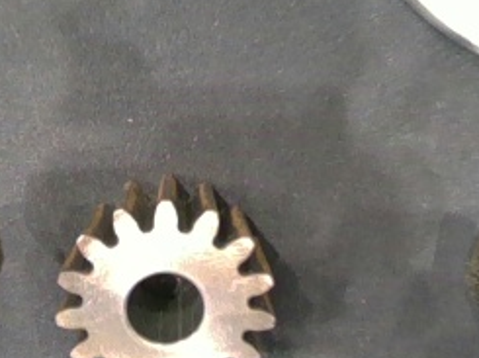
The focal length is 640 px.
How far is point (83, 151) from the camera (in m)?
0.136
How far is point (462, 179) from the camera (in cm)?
13.9
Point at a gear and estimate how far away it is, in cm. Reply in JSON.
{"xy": [167, 304], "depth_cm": 13.7}
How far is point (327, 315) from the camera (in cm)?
15.0
